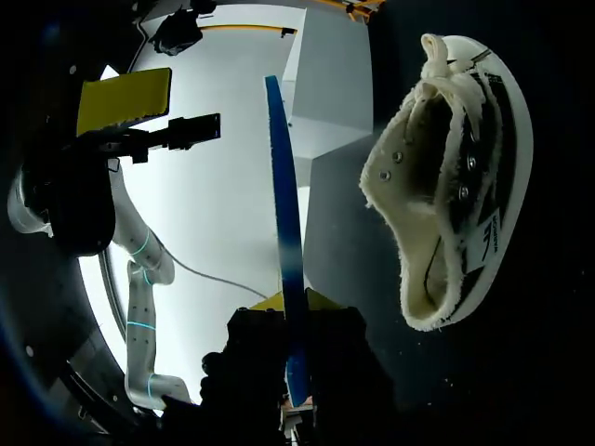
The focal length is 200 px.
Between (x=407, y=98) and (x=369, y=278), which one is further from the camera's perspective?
(x=369, y=278)

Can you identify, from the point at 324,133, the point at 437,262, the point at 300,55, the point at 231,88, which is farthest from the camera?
the point at 231,88

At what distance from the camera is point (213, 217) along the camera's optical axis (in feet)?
4.751

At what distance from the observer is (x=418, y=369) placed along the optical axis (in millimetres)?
144

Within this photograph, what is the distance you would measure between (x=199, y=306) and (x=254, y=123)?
1.576 m

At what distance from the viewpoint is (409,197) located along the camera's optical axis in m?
0.137

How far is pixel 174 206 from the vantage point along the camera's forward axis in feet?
4.482

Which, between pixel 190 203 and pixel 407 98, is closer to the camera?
pixel 407 98

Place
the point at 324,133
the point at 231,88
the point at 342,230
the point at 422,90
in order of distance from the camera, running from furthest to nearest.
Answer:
the point at 231,88 > the point at 342,230 > the point at 324,133 > the point at 422,90

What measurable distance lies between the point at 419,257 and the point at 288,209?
5.55 inches

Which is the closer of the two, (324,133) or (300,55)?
(300,55)

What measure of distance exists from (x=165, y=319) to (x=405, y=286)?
201.2 centimetres

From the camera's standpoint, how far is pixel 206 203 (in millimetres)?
1418

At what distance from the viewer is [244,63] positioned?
1.208 m

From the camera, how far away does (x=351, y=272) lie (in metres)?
0.348

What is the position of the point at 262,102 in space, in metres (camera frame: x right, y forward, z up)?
(-0.282, 1.328, 0.928)

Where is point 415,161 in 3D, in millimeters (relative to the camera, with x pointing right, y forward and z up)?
(90, 127, 46)

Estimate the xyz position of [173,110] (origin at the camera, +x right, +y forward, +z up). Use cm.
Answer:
(-104.6, 120.3, 92.5)

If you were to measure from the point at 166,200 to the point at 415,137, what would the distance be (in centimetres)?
169.2

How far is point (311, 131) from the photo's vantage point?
331 mm

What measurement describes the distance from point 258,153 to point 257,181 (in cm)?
21.6

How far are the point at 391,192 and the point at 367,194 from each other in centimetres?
1.9

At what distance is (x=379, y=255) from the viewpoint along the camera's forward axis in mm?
267
